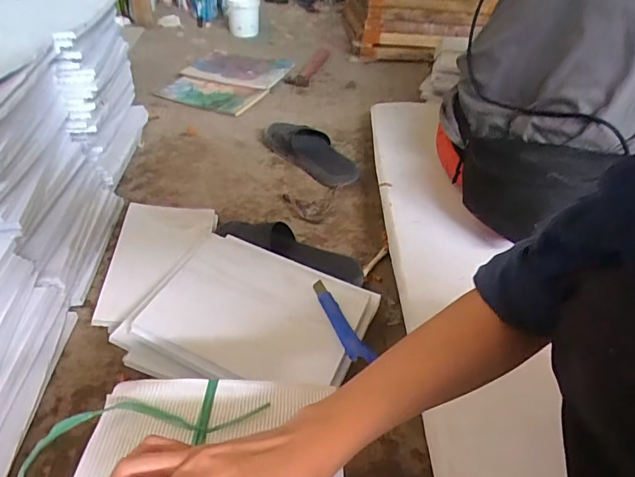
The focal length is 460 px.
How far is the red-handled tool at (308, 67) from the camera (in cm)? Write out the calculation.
Edges: (289, 84), (328, 49)
True size across the view: about 17.8 cm
Size in the image = sqrt((328 - 289)^2 + (84 - 49)^2) = 52 px
Distance = focal length * true size / size in the image = 460 * 17.8 / 52 = 157.5 cm
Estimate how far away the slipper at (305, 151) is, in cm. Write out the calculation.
Edges: (271, 124), (355, 181)
True size across the view: about 24.4 cm
Size in the image = sqrt((355 - 271)^2 + (181 - 124)^2) = 102 px
Distance = focal length * true size / size in the image = 460 * 24.4 / 102 = 110.0 cm
